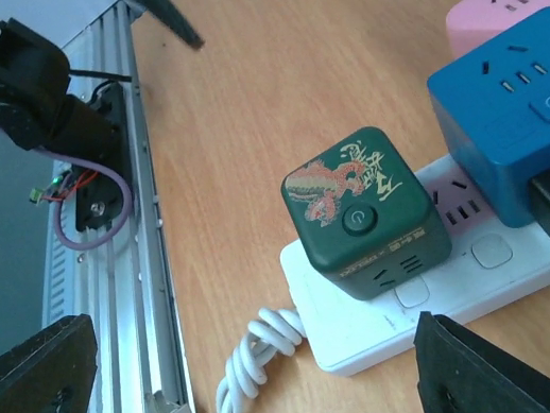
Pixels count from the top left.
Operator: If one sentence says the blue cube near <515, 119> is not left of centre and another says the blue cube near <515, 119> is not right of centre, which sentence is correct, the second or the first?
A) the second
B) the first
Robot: B
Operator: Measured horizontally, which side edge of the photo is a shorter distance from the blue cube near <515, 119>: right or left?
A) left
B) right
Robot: B
